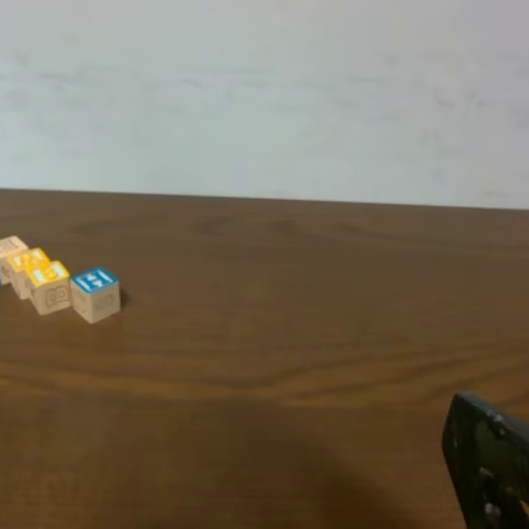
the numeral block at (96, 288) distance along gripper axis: 259 millimeters
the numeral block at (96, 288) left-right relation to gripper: left
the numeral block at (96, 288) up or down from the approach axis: down
